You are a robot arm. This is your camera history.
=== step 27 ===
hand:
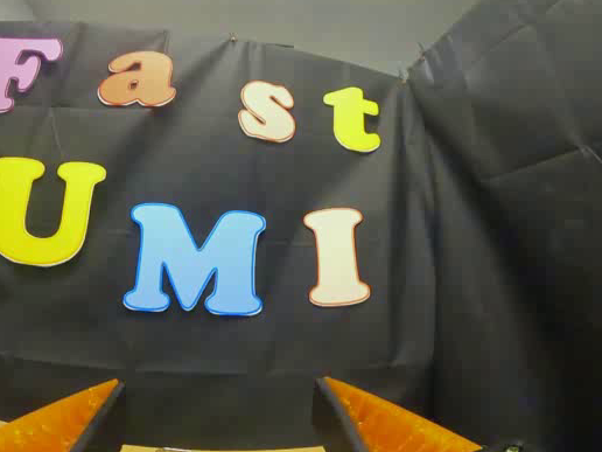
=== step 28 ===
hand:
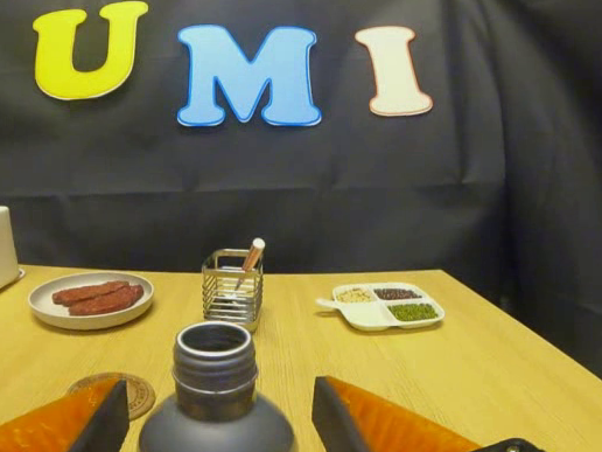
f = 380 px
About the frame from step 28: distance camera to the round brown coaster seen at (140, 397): 0.278 m.
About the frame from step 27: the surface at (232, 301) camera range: 0.800 m.
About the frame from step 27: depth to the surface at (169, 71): 0.959 m.
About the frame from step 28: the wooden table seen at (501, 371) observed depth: 0.340 m.
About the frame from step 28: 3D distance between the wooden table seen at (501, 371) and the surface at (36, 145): 0.978 m.
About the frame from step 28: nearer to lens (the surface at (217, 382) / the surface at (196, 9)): The surface at (217, 382).
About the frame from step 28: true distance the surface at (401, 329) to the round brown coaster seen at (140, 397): 0.315 m.
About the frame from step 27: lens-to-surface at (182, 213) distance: 0.833 m.
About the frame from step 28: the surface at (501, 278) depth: 0.747 m.
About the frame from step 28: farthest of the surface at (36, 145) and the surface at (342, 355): The surface at (36, 145).
